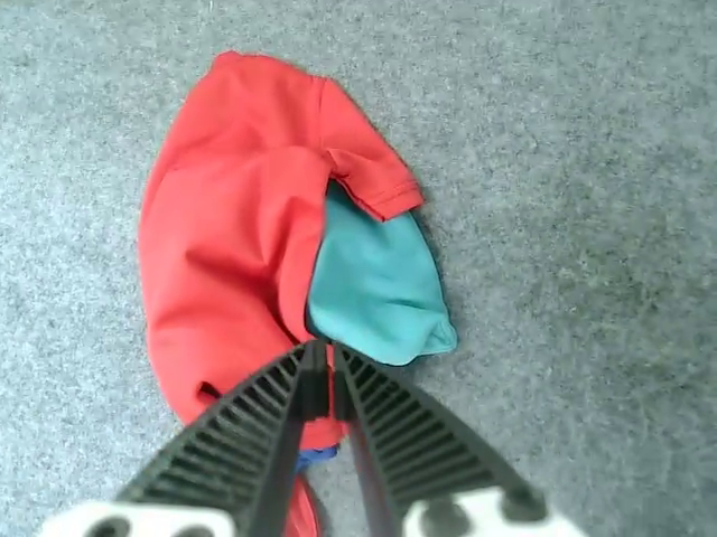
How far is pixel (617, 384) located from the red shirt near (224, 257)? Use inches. 8.9 inches
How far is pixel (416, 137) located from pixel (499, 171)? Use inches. 2.3 inches
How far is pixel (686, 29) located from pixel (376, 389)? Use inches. 13.2 inches
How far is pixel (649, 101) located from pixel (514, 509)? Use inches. 12.4 inches
